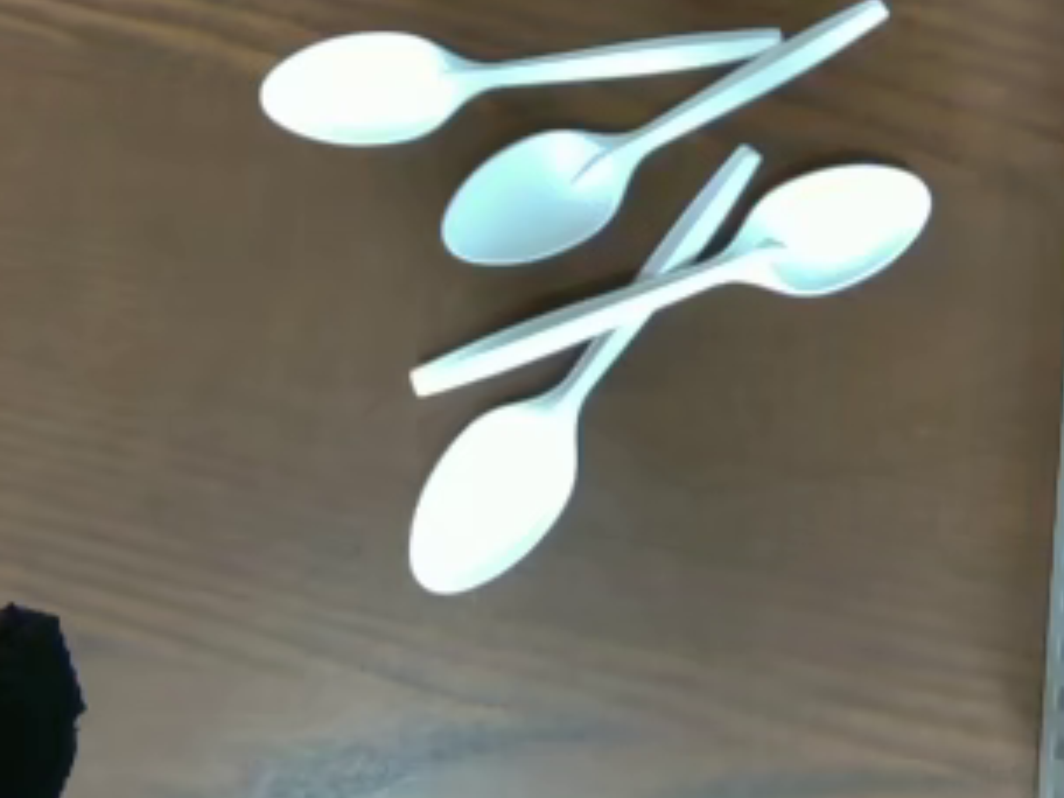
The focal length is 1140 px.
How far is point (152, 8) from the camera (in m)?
0.37
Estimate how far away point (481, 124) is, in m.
0.37
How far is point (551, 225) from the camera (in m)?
0.35
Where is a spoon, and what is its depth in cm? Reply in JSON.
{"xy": [838, 222], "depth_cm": 35.7}
